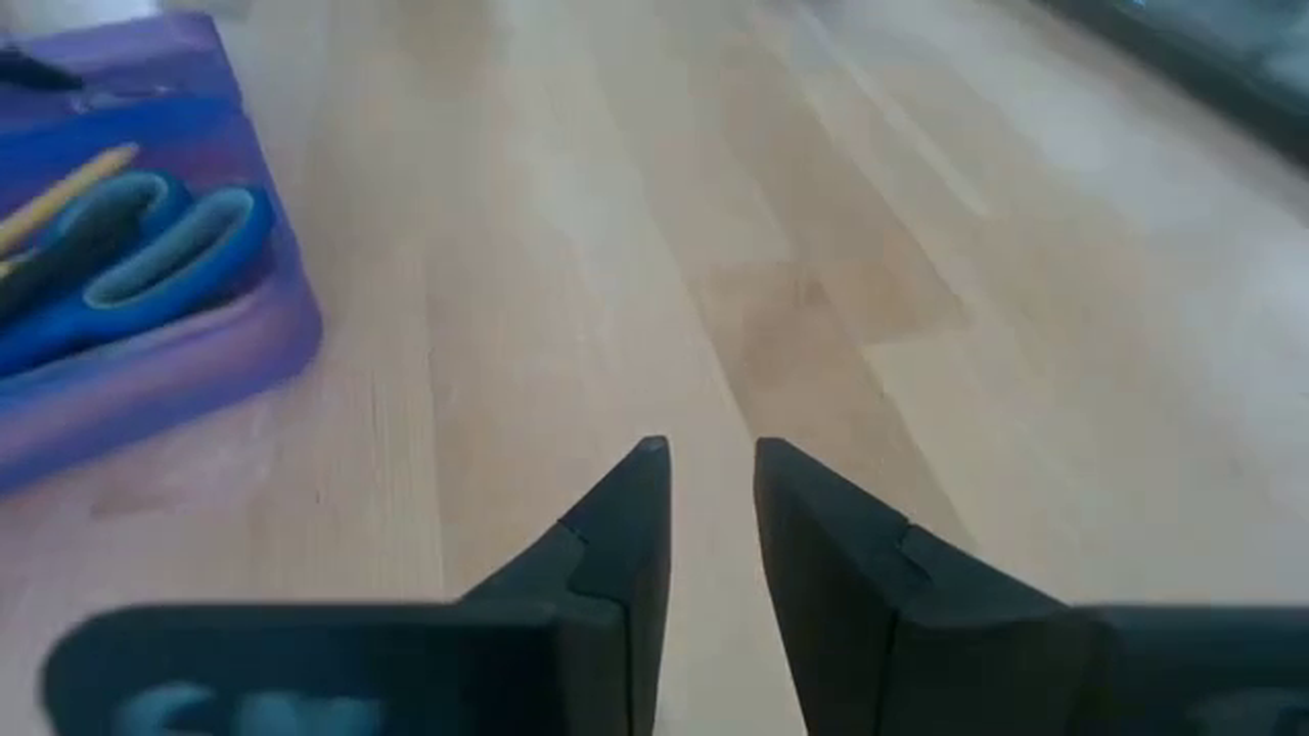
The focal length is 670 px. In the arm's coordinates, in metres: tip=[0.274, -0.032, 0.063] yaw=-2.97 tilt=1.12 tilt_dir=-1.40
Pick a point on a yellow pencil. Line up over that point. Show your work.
Yellow pencil: at (111, 162)
Going straight down, the gripper lands at: (697, 654)
Offset right in the image ≈ -0.207 m
Offset up in the image ≈ 0.156 m
Image right, in the arm's axes = (cos(yaw), sin(yaw)) = (cos(-2.97), sin(-2.97)) = (-0.985, -0.171)
Image up, in the arm's axes = (-sin(yaw), cos(yaw)) = (0.171, -0.985)
Move = offset right · image right + offset up · image up = -0.207 · (-0.985, -0.171) + 0.156 · (0.171, -0.985) = (0.231, -0.118) m
New position = tip + move = (0.274, -0.032) + (0.231, -0.118) = (0.505, -0.150) m
Distance to move = √(0.231² + (-0.118)²) = 0.259 m
Lined up before moving (within 0.02 m)? 0.259 ≥ 0.02, so no
